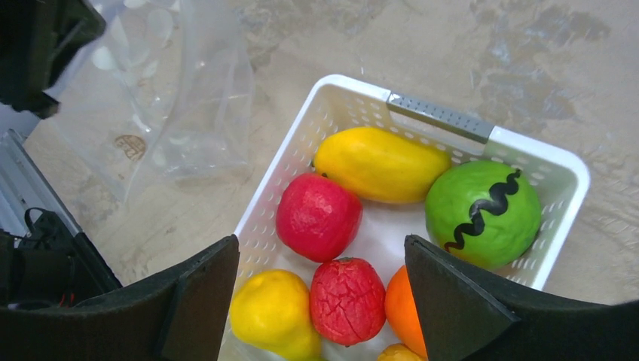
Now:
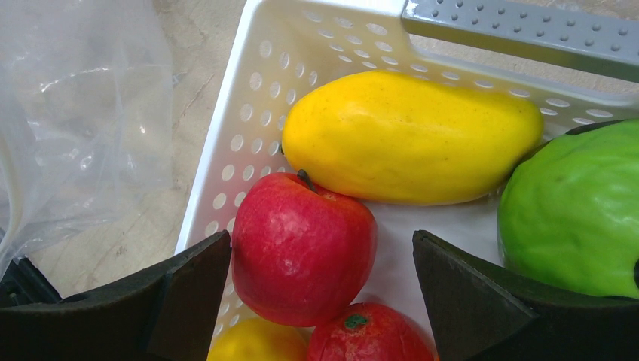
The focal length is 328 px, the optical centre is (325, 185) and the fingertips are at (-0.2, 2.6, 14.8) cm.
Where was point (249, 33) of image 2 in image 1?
[313, 99]
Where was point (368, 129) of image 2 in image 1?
[364, 153]
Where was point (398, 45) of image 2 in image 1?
[384, 116]
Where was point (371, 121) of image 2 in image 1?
[366, 149]
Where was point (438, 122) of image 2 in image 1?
[400, 154]
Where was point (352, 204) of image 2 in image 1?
[350, 193]
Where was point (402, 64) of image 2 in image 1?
[385, 126]
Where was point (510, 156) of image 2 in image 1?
[433, 175]
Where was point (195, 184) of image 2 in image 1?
[269, 169]
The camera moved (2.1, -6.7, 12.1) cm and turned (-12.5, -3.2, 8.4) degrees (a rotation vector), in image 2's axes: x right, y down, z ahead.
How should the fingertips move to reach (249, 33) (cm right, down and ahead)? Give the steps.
Match in image 1: (313, 99)
Lens distortion: small
Corrected for the turn = (313, 99) rotated by (12.5, 3.2, -8.4) degrees = (312, 19)
Disparity in x = 312 - 249 = 63 px
Pixels from centre = 312 - 325 = -13 px
Depth = (focal length * move right - pixels from centre * move ahead) / disparity = (328 * 2.1 - (-13) * 12.1) / 63 = (688.8 - (-157.3)) / 63 = 846.1 / 63 = 13.4 cm
Right of the camera = (x - centre x) * depth / focal length = (249 - 325) * 13.4 / 328 = -3.1 cm
Down from the camera = (y - centre y) * depth / focal length = (33 - 185) * 13.4 / 328 = -6.2 cm
From the fingertips = (right, down, depth) - fingertips = (-3.1, -6.2, 13.4) - (-0.2, 2.6, 14.8) = (-2.9, -8.8, -1.4) cm
Between the fingers? no
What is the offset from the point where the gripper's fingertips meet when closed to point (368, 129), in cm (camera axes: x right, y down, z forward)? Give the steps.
Match in image 1: (364, 153)
Lens distortion: small
Corrected for the turn = (364, 153) rotated by (12.5, 3.2, -8.4) degrees = (374, 70)
Disparity in y = 70 - 129 = -59 px
Pixels from centre = 70 - 185 = -115 px
Depth = (focal length * move down - pixels from centre * move ahead) / disparity = (328 * (-6.7) - (-115) * 12.1) / (-59) = (-2197.6 - (-1391.5)) / (-59) = -806.1 / (-59) = 13.7 cm
Right of the camera = (x - centre x) * depth / focal length = (368 - 325) * 13.7 / 328 = 1.8 cm
Down from the camera = (y - centre y) * depth / focal length = (129 - 185) * 13.7 / 328 = -2.3 cm
From the fingertips = (right, down, depth) - fingertips = (1.8, -2.3, 13.7) - (-0.2, 2.6, 14.8) = (2.0, -4.9, -1.1) cm
Between the fingers? no
